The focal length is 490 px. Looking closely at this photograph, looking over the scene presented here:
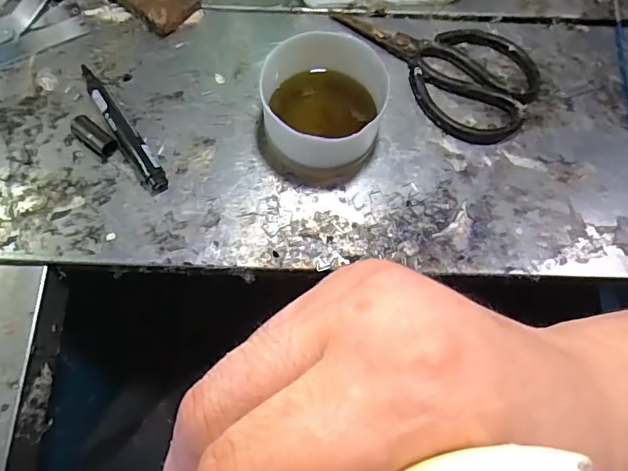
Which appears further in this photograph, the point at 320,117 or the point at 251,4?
the point at 251,4

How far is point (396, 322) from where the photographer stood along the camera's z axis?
9.4 centimetres

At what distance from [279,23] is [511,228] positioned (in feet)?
0.879

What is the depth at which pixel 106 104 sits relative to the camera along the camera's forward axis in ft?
1.265

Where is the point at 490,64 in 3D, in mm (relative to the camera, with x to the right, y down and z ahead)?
(156, -151, 430)

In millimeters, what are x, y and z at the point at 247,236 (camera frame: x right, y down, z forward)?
(-51, 1, 370)

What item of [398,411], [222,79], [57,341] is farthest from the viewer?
[222,79]

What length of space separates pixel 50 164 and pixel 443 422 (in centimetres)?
38.7

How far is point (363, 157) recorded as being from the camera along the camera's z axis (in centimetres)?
39.1

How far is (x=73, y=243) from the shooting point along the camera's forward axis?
363 millimetres

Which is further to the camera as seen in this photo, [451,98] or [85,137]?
[451,98]

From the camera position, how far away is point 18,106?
1.306 ft

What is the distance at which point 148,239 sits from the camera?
1.203ft

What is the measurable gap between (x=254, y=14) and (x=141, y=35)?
0.333 feet

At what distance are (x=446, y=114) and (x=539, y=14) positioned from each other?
0.154 meters

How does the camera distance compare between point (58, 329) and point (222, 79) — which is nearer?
point (58, 329)

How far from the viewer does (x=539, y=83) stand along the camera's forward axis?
0.420 meters

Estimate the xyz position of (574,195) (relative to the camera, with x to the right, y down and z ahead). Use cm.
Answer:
(21.0, -3.2, 39.3)

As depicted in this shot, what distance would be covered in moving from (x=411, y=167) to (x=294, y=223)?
10.6 cm

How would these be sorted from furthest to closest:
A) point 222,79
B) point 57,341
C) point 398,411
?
point 222,79, point 57,341, point 398,411

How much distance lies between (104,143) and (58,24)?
135 millimetres

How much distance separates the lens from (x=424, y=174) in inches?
15.48

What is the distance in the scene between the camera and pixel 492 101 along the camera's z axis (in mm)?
406
